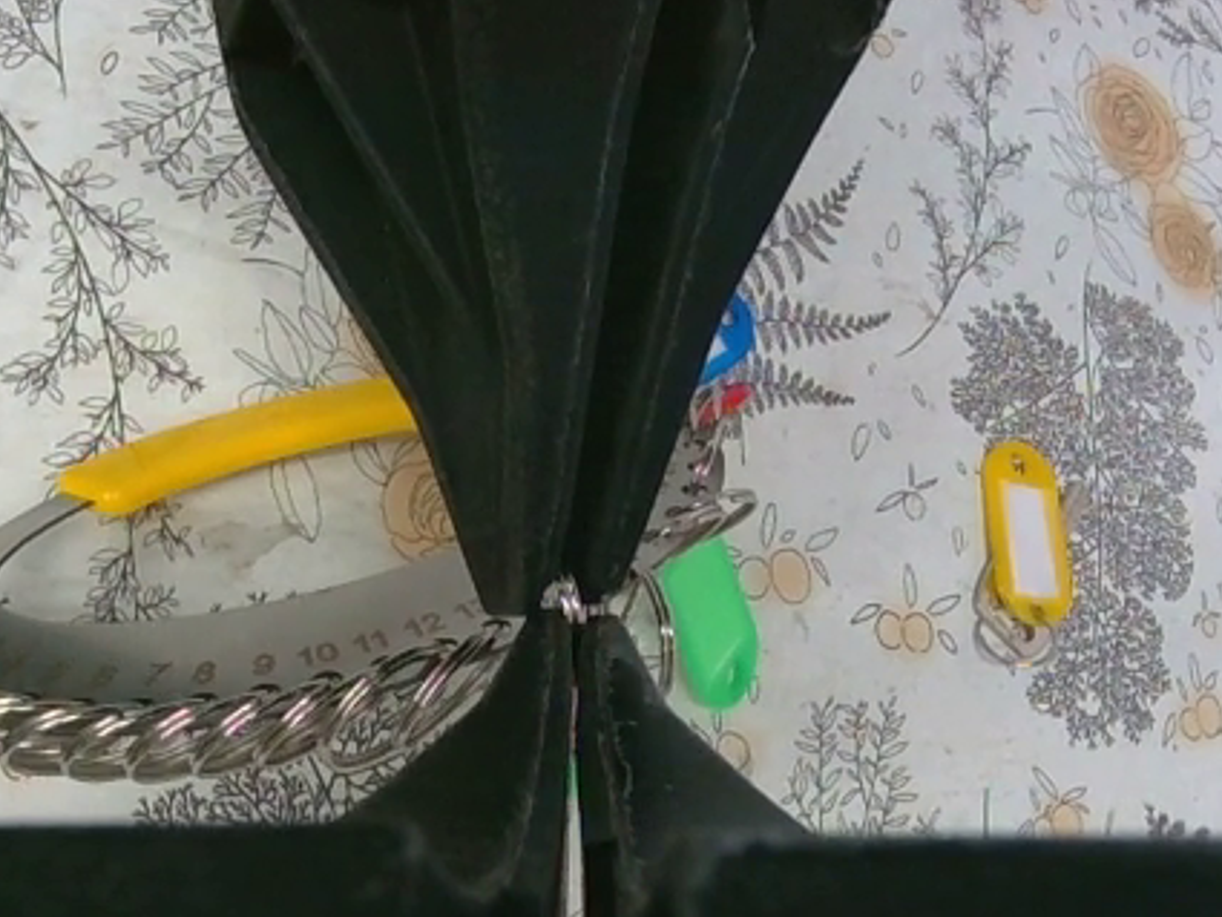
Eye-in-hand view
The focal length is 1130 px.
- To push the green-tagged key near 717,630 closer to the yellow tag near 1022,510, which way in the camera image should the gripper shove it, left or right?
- right
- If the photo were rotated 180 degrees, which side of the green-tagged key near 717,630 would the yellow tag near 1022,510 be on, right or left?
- left
